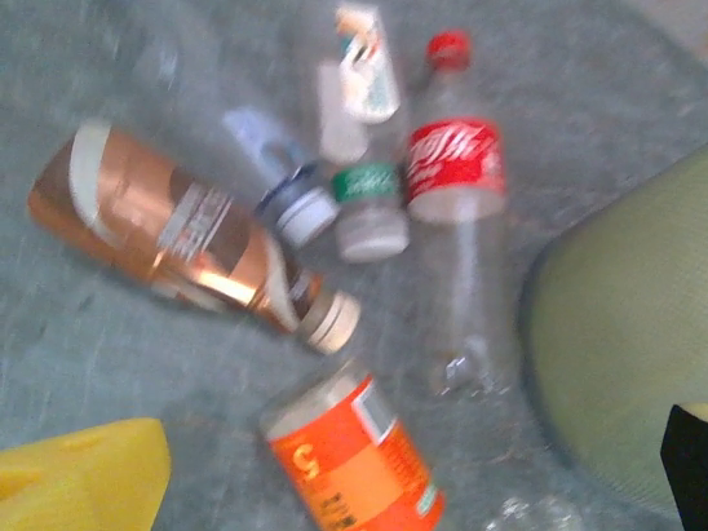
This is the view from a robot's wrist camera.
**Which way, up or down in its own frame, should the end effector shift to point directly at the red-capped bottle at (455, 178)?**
Down

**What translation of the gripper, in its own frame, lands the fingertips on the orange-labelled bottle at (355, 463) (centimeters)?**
Left by 2.6 cm, down by 11.7 cm and forward by 9.4 cm

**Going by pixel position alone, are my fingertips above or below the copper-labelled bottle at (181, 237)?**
Below

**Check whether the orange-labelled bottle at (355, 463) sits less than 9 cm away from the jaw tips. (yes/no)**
No

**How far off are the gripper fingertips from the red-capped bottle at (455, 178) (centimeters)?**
22.4 cm

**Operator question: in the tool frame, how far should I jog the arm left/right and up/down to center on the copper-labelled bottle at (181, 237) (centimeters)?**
Left by 10.8 cm and down by 2.7 cm

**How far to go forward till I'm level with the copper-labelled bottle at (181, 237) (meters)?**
0.142 m

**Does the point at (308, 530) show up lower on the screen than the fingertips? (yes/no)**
Yes

